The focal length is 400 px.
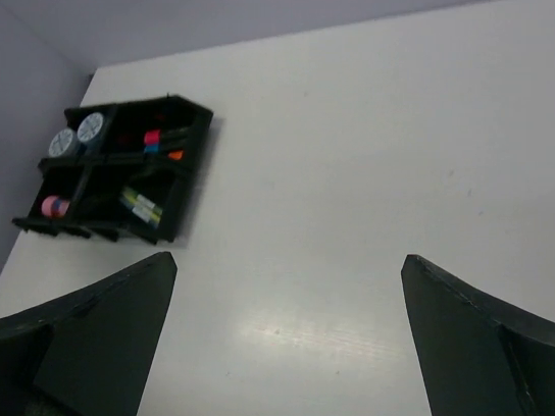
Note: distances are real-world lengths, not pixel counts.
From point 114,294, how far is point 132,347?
0.067 ft

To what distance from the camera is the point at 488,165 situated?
48.0cm

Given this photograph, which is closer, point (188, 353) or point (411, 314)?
point (411, 314)

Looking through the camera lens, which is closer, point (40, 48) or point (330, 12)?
point (330, 12)

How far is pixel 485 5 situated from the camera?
1.908 feet

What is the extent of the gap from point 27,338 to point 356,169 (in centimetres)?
51.2

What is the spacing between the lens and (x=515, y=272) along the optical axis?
0.418m

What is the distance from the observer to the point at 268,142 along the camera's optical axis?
0.648 meters

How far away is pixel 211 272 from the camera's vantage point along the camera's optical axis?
590 millimetres

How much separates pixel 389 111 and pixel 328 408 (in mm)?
403

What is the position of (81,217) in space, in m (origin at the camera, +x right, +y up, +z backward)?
(-0.318, -0.016, -0.666)

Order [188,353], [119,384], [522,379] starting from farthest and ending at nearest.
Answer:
[188,353], [119,384], [522,379]

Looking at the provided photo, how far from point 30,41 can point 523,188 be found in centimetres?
99.2

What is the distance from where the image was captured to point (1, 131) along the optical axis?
0.845 metres

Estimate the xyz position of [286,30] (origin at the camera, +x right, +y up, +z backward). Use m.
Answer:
(0.016, 0.326, -0.734)

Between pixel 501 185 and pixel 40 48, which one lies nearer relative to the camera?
pixel 501 185

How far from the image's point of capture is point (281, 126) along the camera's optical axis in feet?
2.136

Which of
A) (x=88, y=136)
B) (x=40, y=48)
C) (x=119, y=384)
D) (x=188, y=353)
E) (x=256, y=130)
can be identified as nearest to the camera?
(x=119, y=384)

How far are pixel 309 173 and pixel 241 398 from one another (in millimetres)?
314

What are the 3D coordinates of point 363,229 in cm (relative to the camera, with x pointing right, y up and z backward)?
(11.2, -2.8, -51.5)

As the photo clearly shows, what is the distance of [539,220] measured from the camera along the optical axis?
0.430 m

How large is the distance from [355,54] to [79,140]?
1.689ft

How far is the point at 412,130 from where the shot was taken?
0.546m
